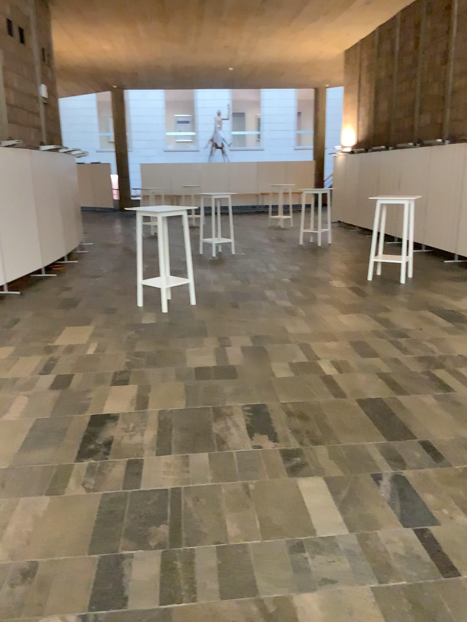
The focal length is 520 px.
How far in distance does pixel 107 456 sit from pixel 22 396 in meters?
1.17

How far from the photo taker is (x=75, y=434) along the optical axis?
3.20m

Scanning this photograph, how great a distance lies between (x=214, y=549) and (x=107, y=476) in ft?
2.64

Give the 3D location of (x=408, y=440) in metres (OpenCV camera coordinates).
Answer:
(1.05, 0.81, 3.09)

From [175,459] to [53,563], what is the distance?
0.90 m

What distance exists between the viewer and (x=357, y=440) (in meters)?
3.10

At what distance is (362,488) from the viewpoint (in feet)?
8.64

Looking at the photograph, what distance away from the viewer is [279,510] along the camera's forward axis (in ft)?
8.12

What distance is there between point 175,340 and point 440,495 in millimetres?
2906

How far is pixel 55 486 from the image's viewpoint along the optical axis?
106 inches

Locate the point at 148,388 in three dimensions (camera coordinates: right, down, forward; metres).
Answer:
(-0.63, 0.64, 3.89)

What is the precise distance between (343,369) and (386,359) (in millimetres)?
458

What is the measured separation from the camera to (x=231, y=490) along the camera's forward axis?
8.62ft

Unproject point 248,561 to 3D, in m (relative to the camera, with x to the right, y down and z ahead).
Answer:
(0.07, 1.07, 2.16)

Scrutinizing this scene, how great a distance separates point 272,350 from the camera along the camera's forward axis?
465 centimetres

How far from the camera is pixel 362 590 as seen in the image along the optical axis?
1992 mm

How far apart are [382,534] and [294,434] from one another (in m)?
0.95

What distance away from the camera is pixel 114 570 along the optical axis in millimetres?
2115
